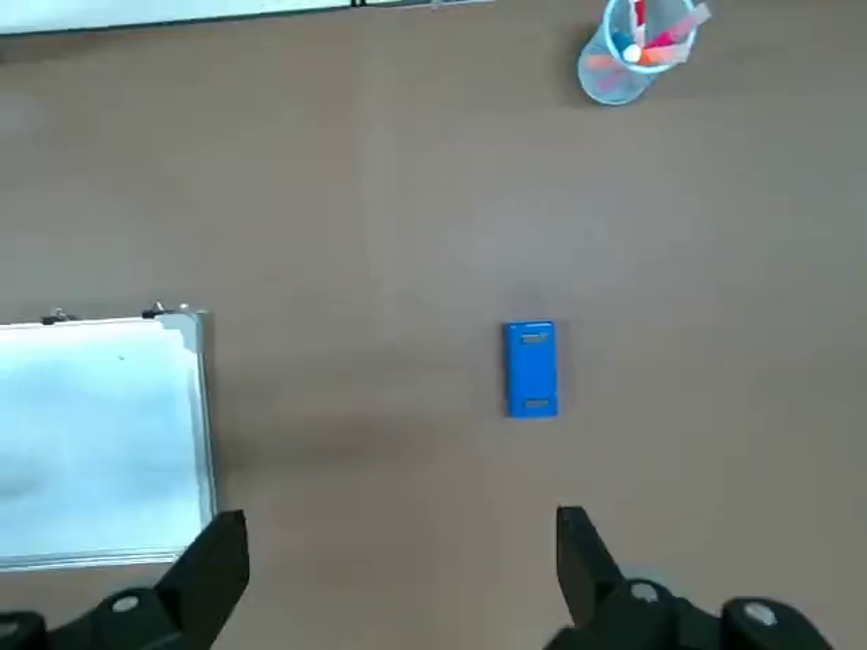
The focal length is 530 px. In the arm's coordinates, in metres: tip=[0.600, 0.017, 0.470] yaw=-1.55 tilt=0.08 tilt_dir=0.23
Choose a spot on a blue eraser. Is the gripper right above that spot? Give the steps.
Blue eraser: pixel (531, 339)
Where the gripper would land: (435, 357)
Gap right in the picture ≈ 0.106 m
Gap up in the picture ≈ 0.023 m
Picture right, in the arm's axes = (cos(yaw), sin(yaw)) = (cos(-1.55), sin(-1.55)) = (0.021, -1.000)
Picture up, in the arm's axes = (-sin(yaw), cos(yaw)) = (1.000, 0.021)
Move = gap right × picture right + gap up × picture up = 0.106 × (0.021, -1.000) + 0.023 × (1.000, 0.021) = (0.025, -0.106) m
Target = tip + move = (0.600, 0.017) + (0.025, -0.106) = (0.625, -0.089) m
Length of the move = √(0.025² + (-0.106)²) = 0.109 m
Lined up (within 0.02 m)? 0.109 ≥ 0.02, so no
